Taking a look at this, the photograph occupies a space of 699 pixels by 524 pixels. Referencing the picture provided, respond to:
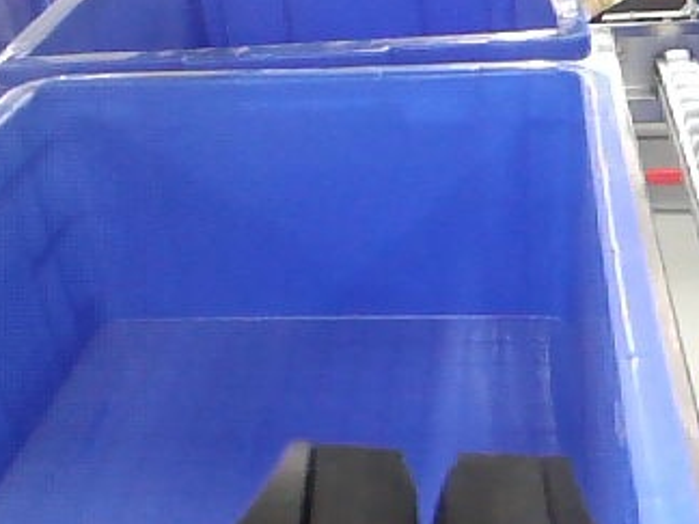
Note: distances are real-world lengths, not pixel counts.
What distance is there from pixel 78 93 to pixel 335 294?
188 mm

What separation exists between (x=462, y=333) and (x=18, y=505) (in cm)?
26.4

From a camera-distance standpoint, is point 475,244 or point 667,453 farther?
point 475,244

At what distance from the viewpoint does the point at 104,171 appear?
24.83 inches

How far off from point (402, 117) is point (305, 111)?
0.05 metres

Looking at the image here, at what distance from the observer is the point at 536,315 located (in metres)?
0.64

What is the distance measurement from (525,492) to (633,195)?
35.6cm

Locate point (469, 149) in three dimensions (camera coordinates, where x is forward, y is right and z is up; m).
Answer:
(0.604, 0.067, 0.063)

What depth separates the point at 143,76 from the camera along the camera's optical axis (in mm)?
602

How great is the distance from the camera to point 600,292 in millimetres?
418

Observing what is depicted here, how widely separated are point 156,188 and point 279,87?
0.10 m

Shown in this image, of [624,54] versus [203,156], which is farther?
[624,54]

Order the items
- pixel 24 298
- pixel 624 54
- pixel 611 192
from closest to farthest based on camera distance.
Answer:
pixel 611 192 < pixel 24 298 < pixel 624 54

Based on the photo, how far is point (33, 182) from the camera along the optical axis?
0.60m

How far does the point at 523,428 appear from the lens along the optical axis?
21.98 inches

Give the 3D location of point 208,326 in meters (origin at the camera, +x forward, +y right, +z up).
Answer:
(0.669, -0.088, -0.040)

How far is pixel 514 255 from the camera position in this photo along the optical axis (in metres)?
0.63

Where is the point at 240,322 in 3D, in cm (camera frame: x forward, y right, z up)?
(67.2, -6.8, -3.8)

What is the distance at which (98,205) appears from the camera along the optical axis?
2.100 ft

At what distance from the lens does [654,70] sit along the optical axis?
3.607ft

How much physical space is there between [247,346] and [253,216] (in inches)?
3.10

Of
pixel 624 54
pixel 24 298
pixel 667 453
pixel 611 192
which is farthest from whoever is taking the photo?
pixel 624 54

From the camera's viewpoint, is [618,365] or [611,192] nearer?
[618,365]
